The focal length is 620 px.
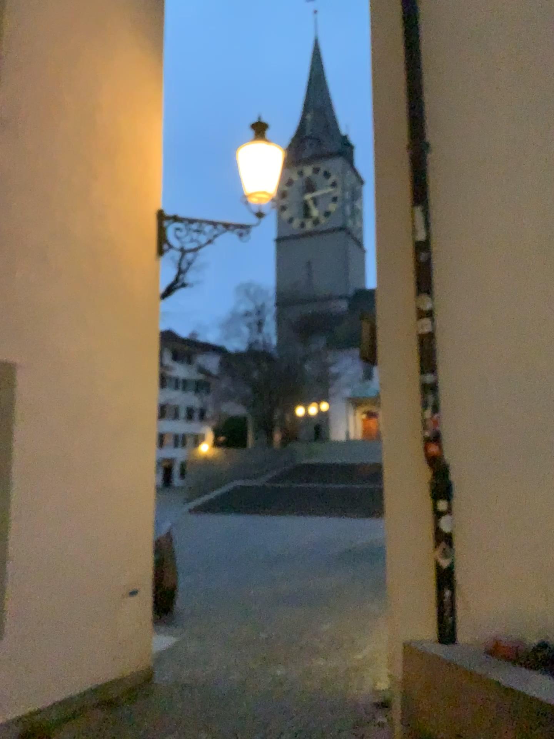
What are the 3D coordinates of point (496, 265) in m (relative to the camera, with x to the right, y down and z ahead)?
(1.28, -0.56, 3.63)

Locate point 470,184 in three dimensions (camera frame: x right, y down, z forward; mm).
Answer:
(1170, -1062, 3752)

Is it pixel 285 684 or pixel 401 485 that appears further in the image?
pixel 285 684

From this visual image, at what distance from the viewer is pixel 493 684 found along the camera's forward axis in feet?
9.44

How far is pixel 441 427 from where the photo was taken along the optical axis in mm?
3693

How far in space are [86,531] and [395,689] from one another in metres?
2.39

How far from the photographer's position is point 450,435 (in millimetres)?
3641

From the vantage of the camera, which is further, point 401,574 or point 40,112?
point 40,112

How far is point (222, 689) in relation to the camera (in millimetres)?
4551

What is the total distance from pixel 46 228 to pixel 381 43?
2555mm

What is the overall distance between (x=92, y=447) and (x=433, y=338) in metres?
2.61

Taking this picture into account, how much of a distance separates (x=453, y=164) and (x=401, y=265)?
71 cm

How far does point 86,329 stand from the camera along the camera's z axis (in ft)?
15.5

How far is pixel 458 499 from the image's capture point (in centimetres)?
356

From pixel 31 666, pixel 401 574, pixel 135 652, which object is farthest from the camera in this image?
pixel 135 652

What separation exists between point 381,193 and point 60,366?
2.48 m

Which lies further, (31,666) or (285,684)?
(285,684)

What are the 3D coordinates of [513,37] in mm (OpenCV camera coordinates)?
(1433, -1951, 3760)

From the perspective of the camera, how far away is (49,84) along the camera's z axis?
447 centimetres

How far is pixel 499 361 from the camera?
3561 millimetres

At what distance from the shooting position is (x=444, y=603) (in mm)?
3605

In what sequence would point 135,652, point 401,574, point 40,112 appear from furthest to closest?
point 135,652, point 40,112, point 401,574

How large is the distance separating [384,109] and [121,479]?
11.0ft
